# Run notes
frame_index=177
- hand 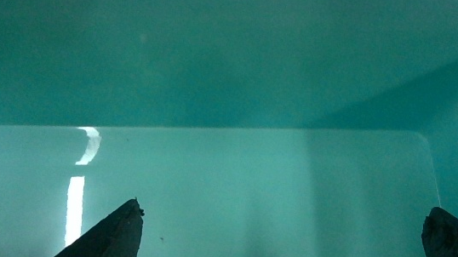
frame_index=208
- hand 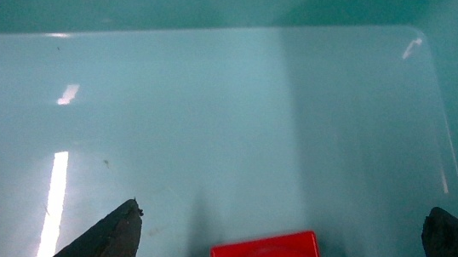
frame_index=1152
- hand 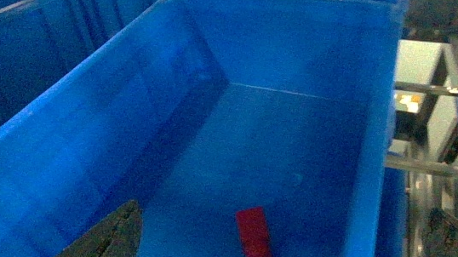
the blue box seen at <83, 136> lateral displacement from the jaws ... 20 centimeters to the left
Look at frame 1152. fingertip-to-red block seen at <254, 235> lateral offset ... 1 centimeter to the left
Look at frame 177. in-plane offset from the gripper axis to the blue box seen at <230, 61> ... 2 centimeters to the left, then 3 centimeters up
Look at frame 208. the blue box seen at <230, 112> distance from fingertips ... 6 centimeters
